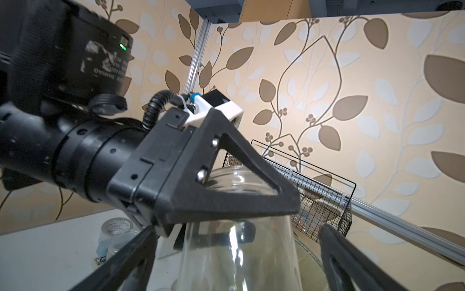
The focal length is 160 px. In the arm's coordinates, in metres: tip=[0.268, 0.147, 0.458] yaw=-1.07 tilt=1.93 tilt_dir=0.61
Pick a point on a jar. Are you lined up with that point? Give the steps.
Jar: at (231, 246)
Spot straight below the gripper: (237, 235)
Gap right in the picture ≈ -0.002 m
Gap up in the picture ≈ 0.003 m
Picture right, in the arm's axes = (cos(yaw), sin(yaw)) = (cos(-1.07), sin(-1.07)) = (0.480, -0.877)
Picture up, in the arm's axes = (-sin(yaw), cos(yaw)) = (0.877, 0.480)
Move = gap right × picture right + gap up × picture up = -0.002 × (0.480, -0.877) + 0.003 × (0.877, 0.480) = (0.002, 0.003) m
New position = tip + move = (0.268, 0.147) + (0.002, 0.003) = (0.270, 0.150) m
Distance to move = √(0.002² + 0.003²) = 0.004 m
Lined up (within 0.02 m)? 0.004 < 0.02, so yes
